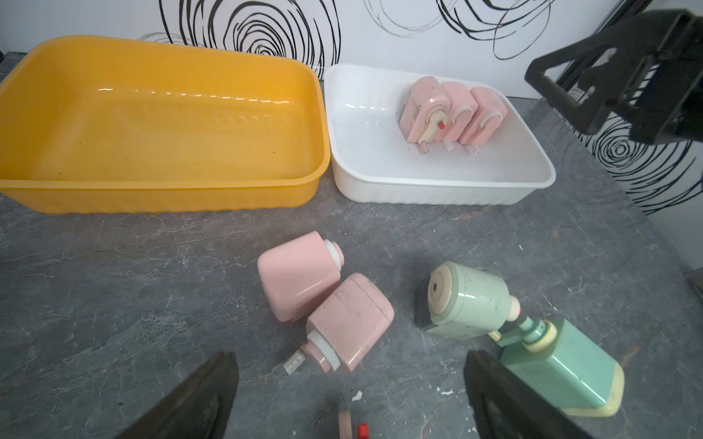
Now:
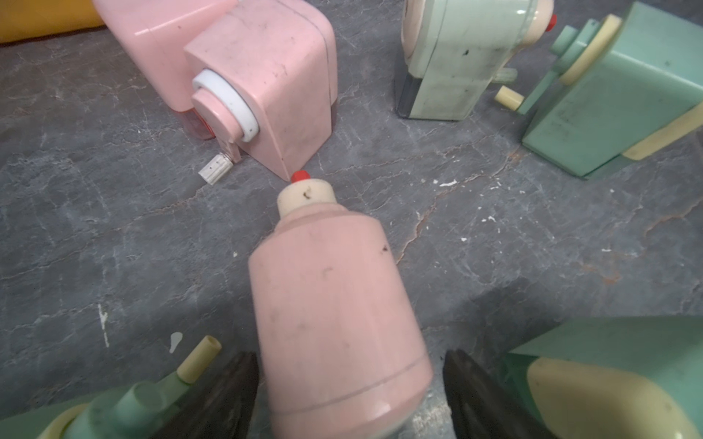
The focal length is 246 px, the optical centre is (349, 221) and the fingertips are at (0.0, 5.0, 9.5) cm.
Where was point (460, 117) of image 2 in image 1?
[459, 339]
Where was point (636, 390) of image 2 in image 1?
out of view
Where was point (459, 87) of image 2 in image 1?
[462, 332]
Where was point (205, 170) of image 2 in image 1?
[289, 365]
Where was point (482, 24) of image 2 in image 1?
[479, 321]
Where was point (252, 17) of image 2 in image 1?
[352, 306]
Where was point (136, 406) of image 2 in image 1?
out of view
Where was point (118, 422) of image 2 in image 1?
out of view
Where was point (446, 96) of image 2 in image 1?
[452, 332]
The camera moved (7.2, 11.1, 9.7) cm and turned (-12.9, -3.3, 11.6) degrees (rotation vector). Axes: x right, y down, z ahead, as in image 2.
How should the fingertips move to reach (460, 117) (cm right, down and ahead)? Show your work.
Same point in image 1: (459, 339)
Lens distortion: small, but non-square pixels can throw off triangulation
Depth by eye ≈ 19.7 cm
Right of the camera ≈ 8.9 cm
Down from the camera ≈ -7.8 cm
Offset = (right, down, depth) - fingertips = (8.9, -7.8, 19.7) - (0.0, 5.0, 9.5) = (8.9, -12.8, 10.2) cm
If I closed now, would that point be between the fingertips? no
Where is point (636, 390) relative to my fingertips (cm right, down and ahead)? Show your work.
Same point in image 1: out of view, so can't triangulate
Depth by eye ≈ 7.9 cm
Right of the camera ≈ 9.3 cm
Down from the camera ≈ 5.1 cm
Offset = (right, down, depth) - fingertips = (9.3, 5.1, 7.9) - (0.0, 5.0, 9.5) = (9.3, 0.1, -1.6) cm
If I closed now, would that point be between the fingertips? no
